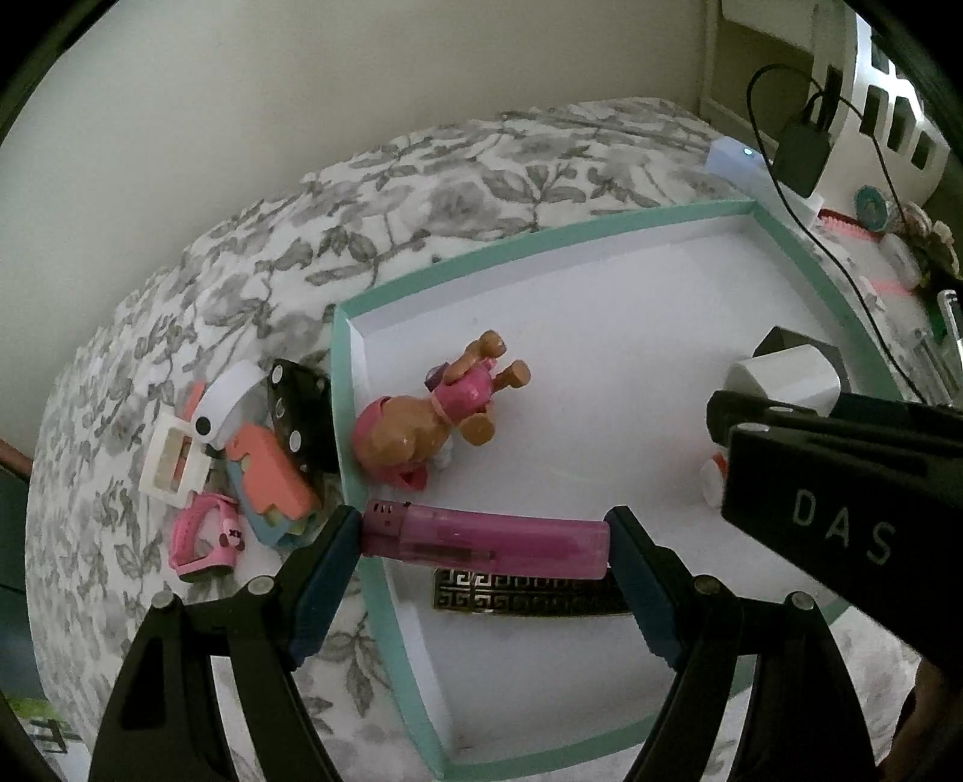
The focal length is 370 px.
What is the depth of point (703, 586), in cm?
7.0
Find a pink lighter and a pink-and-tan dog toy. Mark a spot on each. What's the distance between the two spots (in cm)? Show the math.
Pink lighter: pixel (529, 547), depth ≈ 10.8 cm
Pink-and-tan dog toy: pixel (399, 432), depth ≈ 13.4 cm
Offset in the image plane ≈ 5.6 cm
Depth offset = 13.4 - 10.8 = 2.6 cm
Straight-line distance = √(offset in the image plane² + depth offset²) = √(5.6² + 2.6²) = 6.2 cm
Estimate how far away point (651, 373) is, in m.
0.168
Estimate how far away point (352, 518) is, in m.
0.110
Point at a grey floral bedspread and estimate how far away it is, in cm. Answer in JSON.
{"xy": [259, 286], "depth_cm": 25.9}
